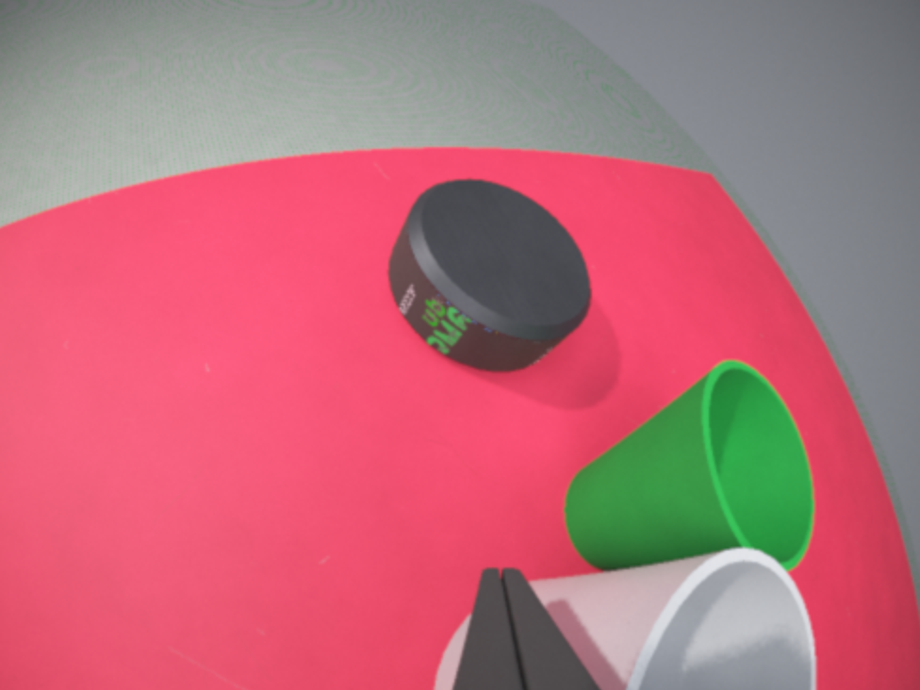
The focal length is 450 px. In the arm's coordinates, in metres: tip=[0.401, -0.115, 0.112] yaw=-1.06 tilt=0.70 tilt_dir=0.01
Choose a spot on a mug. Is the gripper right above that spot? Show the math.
Mug: pixel (698, 677)
Going straight down, the gripper lands at: (408, 582)
Error right in the picture ≈ 0.093 m
Error up in the picture ≈ -0.039 m
Picture right, in the arm's axes = (cos(yaw), sin(yaw)) = (cos(-1.06), sin(-1.06)) = (0.489, -0.872)
Picture up, in the arm's axes = (-sin(yaw), cos(yaw)) = (0.872, 0.489)
Move = error right × picture right + error up × picture up = 0.093 × (0.489, -0.872) + (-0.039) × (0.872, 0.489) = (0.011, -0.100) m
Target = tip + move = (0.401, -0.115) + (0.011, -0.100) = (0.412, -0.215) m
Length of the move = √(0.011² + (-0.100)²) = 0.101 m
Lined up (within 0.02 m)? 0.101 ≥ 0.02, so no
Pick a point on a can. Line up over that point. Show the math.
Can: pixel (487, 276)
Going straight down, the gripper lands at: (408, 582)
Error right in the picture ≈ 0.011 m
Error up in the picture ≈ 0.104 m
Picture right, in the arm's axes = (cos(yaw), sin(yaw)) = (cos(-1.06), sin(-1.06)) = (0.489, -0.872)
Picture up, in the arm's axes = (-sin(yaw), cos(yaw)) = (0.872, 0.489)
Move = error right × picture right + error up × picture up = 0.011 × (0.489, -0.872) + 0.104 × (0.872, 0.489) = (0.096, 0.041) m
Target = tip + move = (0.401, -0.115) + (0.096, 0.041) = (0.497, -0.074) m
Length of the move = √(0.096² + 0.041²) = 0.104 m
Lined up before moving (within 0.02 m)? 0.104 ≥ 0.02, so no
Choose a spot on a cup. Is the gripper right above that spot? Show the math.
Cup: pixel (679, 485)
Going straight down, the gripper lands at: (408, 582)
Error right in the picture ≈ 0.055 m
Error up in the picture ≈ 0.023 m
Picture right, in the arm's axes = (cos(yaw), sin(yaw)) = (cos(-1.06), sin(-1.06)) = (0.489, -0.872)
Picture up, in the arm's axes = (-sin(yaw), cos(yaw)) = (0.872, 0.489)
Move = error right × picture right + error up × picture up = 0.055 × (0.489, -0.872) + 0.023 × (0.872, 0.489) = (0.047, -0.037) m
Target = tip + move = (0.401, -0.115) + (0.047, -0.037) = (0.448, -0.152) m
Length of the move = √(0.047² + (-0.037)²) = 0.060 m
Lined up (within 0.02 m)? 0.060 ≥ 0.02, so no
